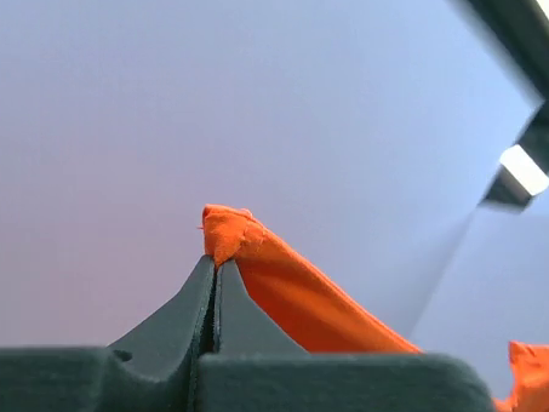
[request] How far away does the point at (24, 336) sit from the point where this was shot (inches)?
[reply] 27.6 in
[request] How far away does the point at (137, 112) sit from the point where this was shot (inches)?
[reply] 28.0 in
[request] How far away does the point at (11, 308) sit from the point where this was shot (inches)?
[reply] 26.9 in
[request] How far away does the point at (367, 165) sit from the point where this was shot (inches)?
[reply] 37.7 in
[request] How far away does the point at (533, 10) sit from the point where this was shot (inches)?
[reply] 64.1 in
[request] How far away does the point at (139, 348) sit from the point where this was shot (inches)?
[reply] 3.0 in
